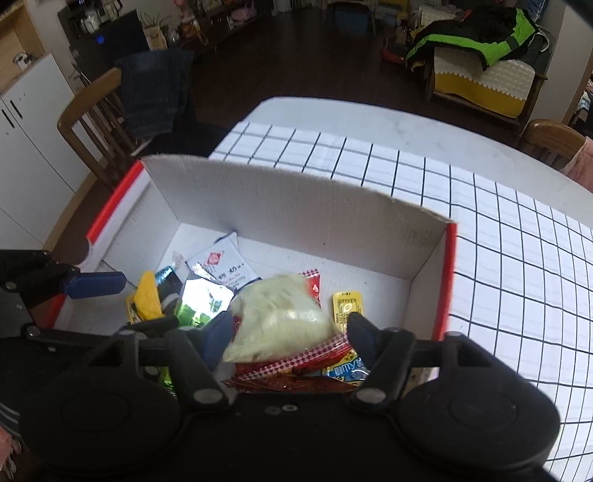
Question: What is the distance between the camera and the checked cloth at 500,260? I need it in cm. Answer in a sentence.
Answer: Seen from the camera, the checked cloth at 500,260 lies at a depth of 25.4 centimetres.

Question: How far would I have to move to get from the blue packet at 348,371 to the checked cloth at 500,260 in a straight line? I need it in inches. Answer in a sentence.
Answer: The segment joining the blue packet at 348,371 and the checked cloth at 500,260 has a length of 8.8 inches.

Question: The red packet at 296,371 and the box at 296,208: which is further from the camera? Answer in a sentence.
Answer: Seen from the camera, of the red packet at 296,371 and the box at 296,208 the further one is the box.

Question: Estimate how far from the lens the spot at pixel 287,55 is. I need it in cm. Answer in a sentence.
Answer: The range from the camera to the spot at pixel 287,55 is 200.8 centimetres.

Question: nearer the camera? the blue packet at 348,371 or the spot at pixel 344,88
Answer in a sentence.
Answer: For the blue packet at 348,371 versus the spot at pixel 344,88, closer to the camera is the blue packet at 348,371.

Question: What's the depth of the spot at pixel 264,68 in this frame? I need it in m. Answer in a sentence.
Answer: In camera coordinates, the spot at pixel 264,68 has a depth of 1.912 metres.

